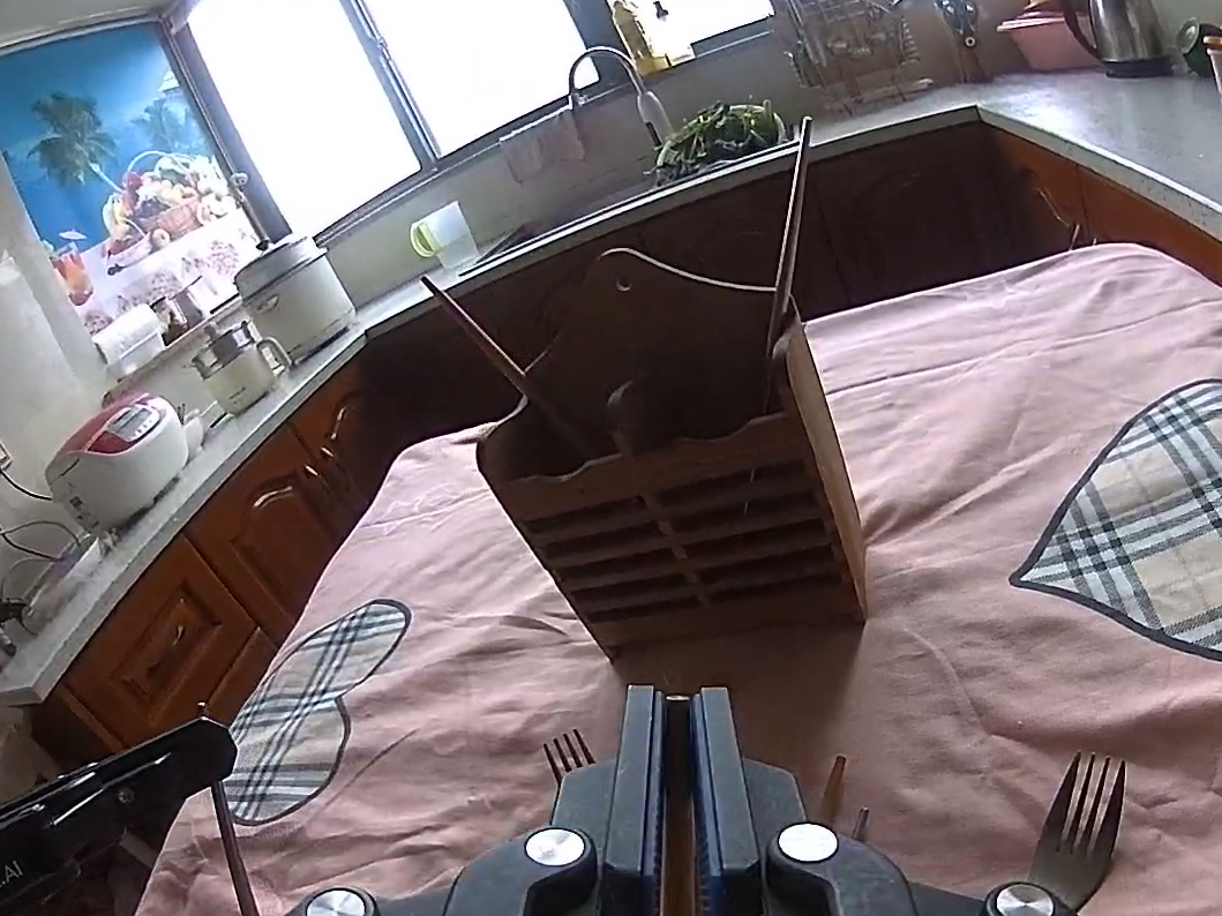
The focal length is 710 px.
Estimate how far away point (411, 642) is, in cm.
46.5
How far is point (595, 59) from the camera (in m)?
1.582
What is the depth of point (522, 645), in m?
0.413
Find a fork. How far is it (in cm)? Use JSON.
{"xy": [1072, 853], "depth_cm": 19.5}
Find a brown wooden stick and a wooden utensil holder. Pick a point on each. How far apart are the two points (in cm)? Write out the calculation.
Brown wooden stick: pixel (489, 347), depth ≈ 35.0 cm
Wooden utensil holder: pixel (733, 530), depth ≈ 30.9 cm
Offset in the image plane ≈ 15.2 cm
Depth offset = 35.0 − 30.9 = 4.1 cm
Total distance = √(offset in the image plane² + depth offset²) = √(15.2² + 4.1²) = 15.7 cm
